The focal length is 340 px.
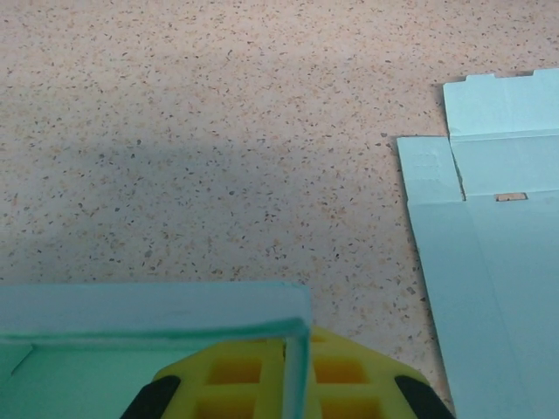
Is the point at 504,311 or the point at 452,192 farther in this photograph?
the point at 452,192

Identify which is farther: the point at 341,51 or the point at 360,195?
the point at 341,51

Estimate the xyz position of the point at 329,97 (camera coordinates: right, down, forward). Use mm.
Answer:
(36, -84, 248)

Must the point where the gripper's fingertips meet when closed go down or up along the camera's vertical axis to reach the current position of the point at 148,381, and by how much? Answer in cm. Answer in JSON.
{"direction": "down", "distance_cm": 5.3}

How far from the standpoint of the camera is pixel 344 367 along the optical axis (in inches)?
2.79

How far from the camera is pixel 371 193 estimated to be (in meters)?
0.216

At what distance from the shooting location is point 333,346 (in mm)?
75

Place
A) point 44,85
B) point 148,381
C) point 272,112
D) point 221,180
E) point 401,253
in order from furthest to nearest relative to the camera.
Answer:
1. point 44,85
2. point 272,112
3. point 221,180
4. point 401,253
5. point 148,381

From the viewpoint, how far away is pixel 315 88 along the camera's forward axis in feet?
0.828

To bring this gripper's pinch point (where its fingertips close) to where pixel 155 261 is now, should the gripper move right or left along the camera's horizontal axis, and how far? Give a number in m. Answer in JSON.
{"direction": "left", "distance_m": 0.076}

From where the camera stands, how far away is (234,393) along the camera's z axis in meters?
0.058

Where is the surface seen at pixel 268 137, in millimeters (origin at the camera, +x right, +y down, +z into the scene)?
(-8, -52, 236)

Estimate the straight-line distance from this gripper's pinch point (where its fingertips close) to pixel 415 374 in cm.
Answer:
3.8

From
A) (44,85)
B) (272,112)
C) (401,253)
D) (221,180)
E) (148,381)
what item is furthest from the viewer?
(44,85)

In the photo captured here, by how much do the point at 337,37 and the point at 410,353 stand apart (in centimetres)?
23.7

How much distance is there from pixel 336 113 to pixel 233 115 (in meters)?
0.073

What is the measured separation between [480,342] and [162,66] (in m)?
0.284

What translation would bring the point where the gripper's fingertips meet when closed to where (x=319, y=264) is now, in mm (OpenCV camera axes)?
(21, -5, 105)

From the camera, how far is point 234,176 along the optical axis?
0.737ft

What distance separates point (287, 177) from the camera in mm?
223

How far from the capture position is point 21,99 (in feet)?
0.853

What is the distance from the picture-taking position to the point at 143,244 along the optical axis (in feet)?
0.682

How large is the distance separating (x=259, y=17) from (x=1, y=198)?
238 mm

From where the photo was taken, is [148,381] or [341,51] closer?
[148,381]

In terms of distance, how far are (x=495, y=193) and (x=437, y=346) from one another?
10.3 centimetres

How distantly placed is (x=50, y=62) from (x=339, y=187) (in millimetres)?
255

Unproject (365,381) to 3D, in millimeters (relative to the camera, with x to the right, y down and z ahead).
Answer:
(16, 32, 64)
